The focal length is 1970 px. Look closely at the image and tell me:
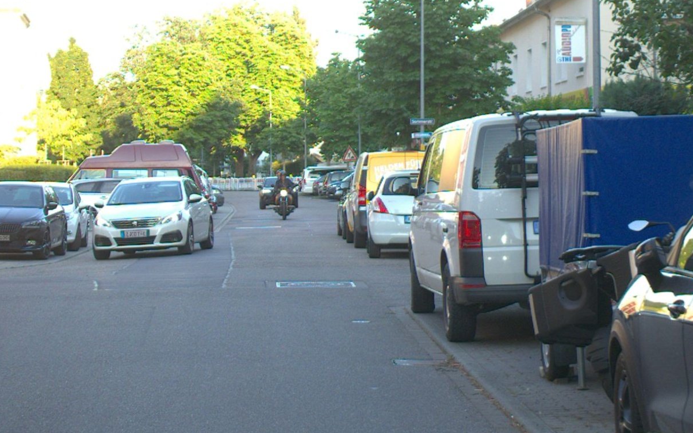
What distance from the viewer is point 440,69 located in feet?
223

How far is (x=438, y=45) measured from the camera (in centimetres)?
6827

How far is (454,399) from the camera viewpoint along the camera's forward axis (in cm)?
1359

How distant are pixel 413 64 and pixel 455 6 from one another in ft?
12.8

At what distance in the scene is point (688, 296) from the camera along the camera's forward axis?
8506 mm

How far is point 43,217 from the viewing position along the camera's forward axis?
36.9m

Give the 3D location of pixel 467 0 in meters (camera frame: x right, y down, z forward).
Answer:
(4.11, -7.32, 67.23)

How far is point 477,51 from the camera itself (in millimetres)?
67058

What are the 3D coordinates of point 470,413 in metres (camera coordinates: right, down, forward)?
(0.80, 1.26, 12.79)

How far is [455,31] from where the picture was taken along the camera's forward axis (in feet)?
221

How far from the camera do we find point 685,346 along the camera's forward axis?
8.07 meters

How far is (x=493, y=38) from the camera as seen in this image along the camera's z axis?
69526 millimetres

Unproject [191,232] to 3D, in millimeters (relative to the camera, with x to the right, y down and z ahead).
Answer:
(-2816, 278, 35849)

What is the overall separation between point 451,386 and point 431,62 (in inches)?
2150
